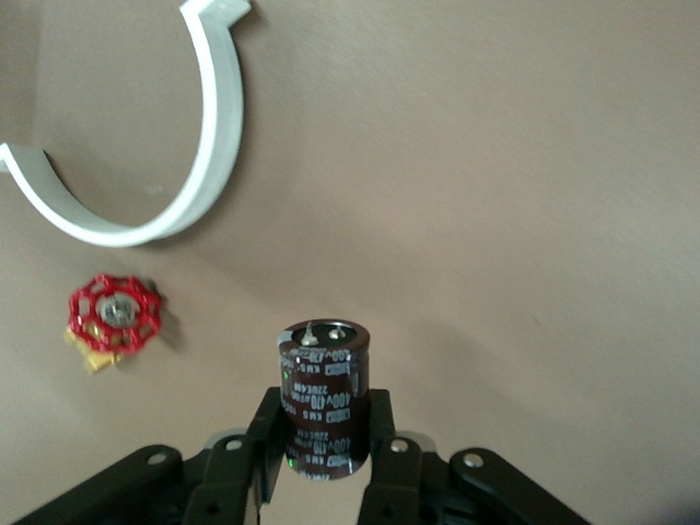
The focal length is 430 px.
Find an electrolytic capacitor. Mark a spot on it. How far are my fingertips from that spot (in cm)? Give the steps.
Where the fingertips would meet: pixel (326, 427), depth ≈ 16.4 cm
Electrolytic capacitor: pixel (322, 399), depth ≈ 13.3 cm
Forward = object depth - fingertip depth = 13.3 - 16.4 = -3.1 cm
Right of the fingertips ≈ 0.1 cm
Down from the fingertips ≈ -2.1 cm
Straight-line distance = sqrt(forward^2 + right^2 + down^2) = sqrt((-3.1)^2 + 0.1^2 + (-2.1)^2) = 3.7 cm
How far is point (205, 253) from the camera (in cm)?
25.8
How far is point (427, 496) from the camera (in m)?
0.106
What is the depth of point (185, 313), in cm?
27.4
